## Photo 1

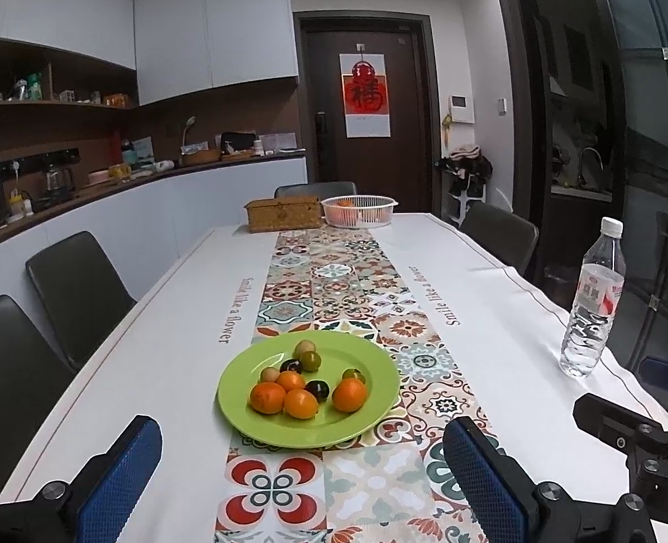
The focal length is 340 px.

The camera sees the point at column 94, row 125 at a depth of 167.1 cm.
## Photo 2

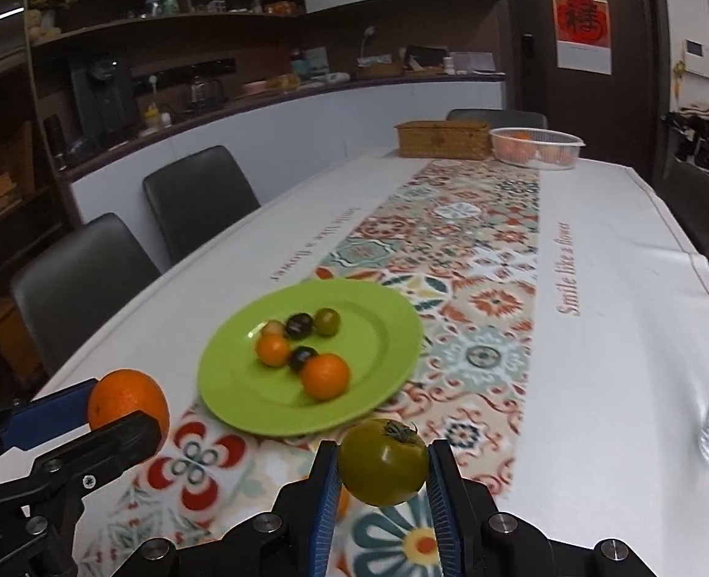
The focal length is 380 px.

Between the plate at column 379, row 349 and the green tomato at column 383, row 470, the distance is 24.8 cm.
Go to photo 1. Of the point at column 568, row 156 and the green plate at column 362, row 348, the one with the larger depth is the point at column 568, row 156.
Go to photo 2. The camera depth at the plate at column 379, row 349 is 34.6 cm.
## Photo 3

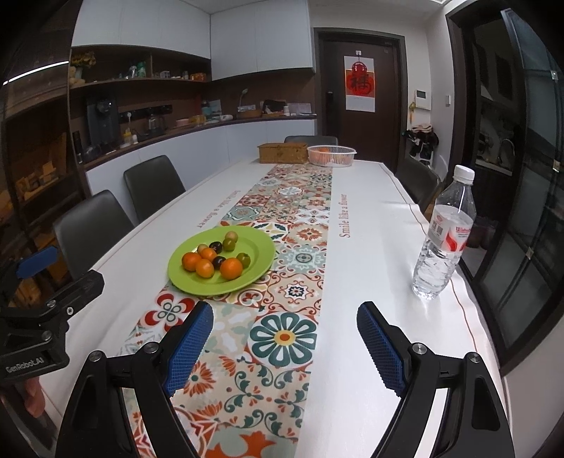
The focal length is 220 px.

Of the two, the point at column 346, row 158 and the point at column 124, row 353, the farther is the point at column 346, row 158.
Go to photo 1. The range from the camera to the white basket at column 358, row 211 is 110.8 cm.
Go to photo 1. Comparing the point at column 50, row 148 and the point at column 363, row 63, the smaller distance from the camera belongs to the point at column 50, row 148.
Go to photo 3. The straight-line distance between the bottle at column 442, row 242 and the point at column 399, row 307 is 12.4 cm.
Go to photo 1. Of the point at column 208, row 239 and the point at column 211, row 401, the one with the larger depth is the point at column 208, row 239.
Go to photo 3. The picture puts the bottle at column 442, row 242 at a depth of 25.1 cm.
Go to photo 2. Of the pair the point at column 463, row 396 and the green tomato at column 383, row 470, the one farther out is the point at column 463, row 396.
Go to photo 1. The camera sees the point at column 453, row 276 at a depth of 73.9 cm.
